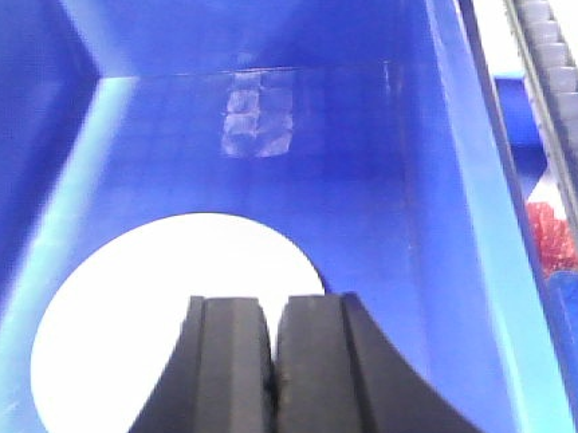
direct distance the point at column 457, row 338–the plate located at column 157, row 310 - 19.2 centimeters
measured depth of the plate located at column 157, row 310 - 42.3 centimeters
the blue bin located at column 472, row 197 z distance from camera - 28.4 centimeters
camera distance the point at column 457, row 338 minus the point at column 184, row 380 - 22.5 centimeters
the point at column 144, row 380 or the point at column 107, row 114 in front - the point at column 144, row 380
